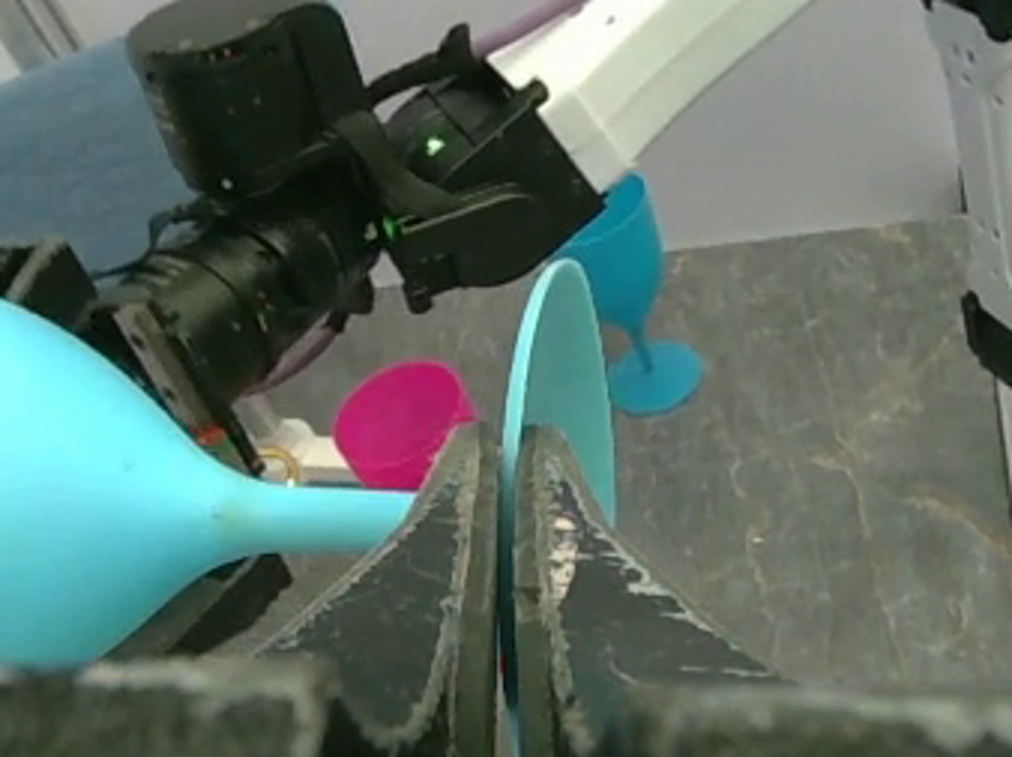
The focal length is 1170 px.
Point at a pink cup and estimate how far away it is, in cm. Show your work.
Position in the image: (402, 411)
Edges: (354, 469), (452, 372)
Apparent size = √((452 − 354)² + (469 − 372)²) = 138 px
Physical size ≈ 8.2 cm
Depth = focal length × physical size / apparent size = 1170 × 8.2 / 138 = 69.5 cm
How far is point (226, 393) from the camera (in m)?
0.369
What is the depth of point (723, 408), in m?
0.837
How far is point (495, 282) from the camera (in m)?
0.429
